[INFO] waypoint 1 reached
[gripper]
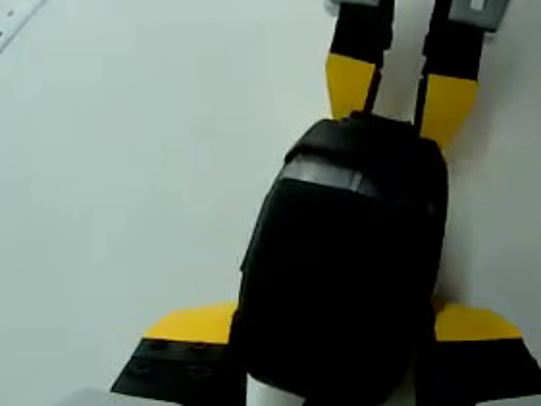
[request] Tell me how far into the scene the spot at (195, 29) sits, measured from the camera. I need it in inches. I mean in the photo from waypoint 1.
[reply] 10.1 inches
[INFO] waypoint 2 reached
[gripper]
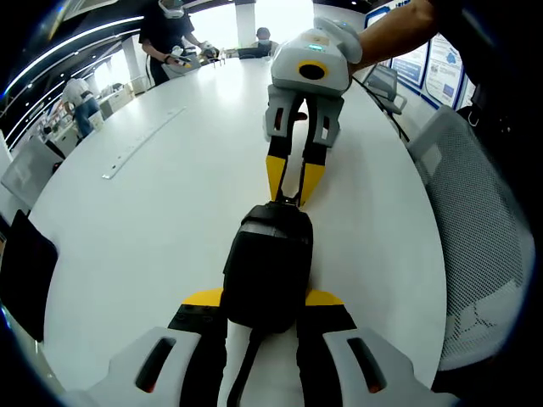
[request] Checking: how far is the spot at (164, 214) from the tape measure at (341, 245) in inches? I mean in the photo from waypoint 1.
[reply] 5.0 inches
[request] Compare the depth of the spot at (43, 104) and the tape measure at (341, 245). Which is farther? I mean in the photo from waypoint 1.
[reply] The spot at (43, 104)
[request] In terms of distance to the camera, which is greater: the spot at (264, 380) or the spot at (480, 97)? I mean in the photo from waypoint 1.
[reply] The spot at (480, 97)
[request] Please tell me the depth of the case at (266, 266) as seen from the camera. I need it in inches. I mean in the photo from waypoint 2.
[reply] 3.2 inches
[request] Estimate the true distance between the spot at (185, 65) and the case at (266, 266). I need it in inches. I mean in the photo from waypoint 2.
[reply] 59.4 inches
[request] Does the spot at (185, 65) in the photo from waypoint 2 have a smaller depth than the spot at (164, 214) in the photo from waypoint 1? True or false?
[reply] False
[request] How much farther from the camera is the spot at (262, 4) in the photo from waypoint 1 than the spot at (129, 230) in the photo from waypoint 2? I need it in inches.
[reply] 2.7 inches
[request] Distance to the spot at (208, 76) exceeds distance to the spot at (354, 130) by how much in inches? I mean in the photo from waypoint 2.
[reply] 15.7 inches
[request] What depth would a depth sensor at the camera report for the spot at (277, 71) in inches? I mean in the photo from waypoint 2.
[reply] 5.1 inches
